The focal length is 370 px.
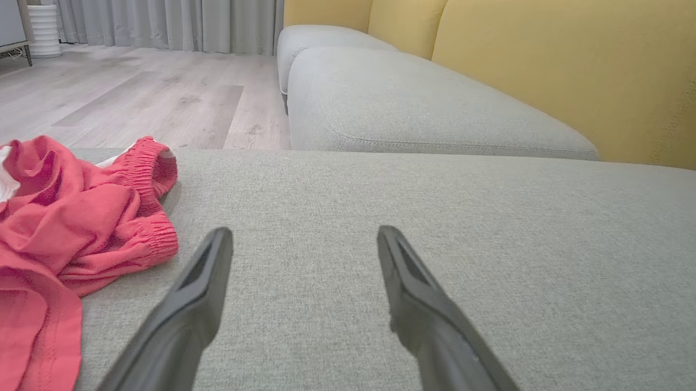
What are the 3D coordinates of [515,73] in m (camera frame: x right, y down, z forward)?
(0.473, -0.349, 1.108)

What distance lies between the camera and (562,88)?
927mm

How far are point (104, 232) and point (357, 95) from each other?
65.6 cm

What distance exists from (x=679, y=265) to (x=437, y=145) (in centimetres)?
40.2

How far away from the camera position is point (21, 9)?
2.09m

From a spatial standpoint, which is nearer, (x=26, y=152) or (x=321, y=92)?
(x=26, y=152)

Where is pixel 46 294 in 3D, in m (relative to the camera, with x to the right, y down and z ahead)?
(-0.163, 0.054, 0.174)

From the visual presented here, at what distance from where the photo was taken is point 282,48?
2083 mm

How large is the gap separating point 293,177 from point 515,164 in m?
0.28

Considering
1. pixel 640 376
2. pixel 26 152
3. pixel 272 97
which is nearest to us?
pixel 640 376

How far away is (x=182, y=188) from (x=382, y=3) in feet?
8.05

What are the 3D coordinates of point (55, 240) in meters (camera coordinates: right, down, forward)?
(-0.165, 0.026, 0.184)

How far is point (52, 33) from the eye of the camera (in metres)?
2.45

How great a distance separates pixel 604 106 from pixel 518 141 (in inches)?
10.40

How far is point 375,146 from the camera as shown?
64.2 cm

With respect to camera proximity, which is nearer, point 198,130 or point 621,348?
point 621,348

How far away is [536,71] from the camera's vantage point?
1.02 metres

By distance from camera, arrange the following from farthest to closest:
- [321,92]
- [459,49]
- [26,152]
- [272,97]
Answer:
[272,97] → [459,49] → [321,92] → [26,152]

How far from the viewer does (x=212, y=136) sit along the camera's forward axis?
1462 millimetres

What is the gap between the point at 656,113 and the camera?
72.1 centimetres

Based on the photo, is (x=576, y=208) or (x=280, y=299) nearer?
(x=280, y=299)

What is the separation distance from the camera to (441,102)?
2.598ft

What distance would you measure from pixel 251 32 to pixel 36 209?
3626mm
